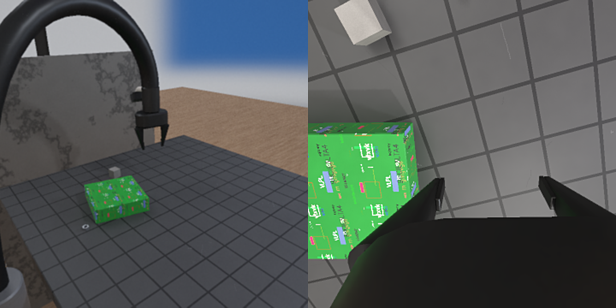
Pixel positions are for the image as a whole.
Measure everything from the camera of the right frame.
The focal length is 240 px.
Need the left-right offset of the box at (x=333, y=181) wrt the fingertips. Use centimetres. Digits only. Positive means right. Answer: -13.5
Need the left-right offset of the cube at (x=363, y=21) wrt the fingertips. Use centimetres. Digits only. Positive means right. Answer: -9.2
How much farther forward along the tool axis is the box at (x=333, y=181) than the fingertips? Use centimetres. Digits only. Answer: 7.2
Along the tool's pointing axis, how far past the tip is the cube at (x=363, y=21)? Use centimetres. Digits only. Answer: 8.3
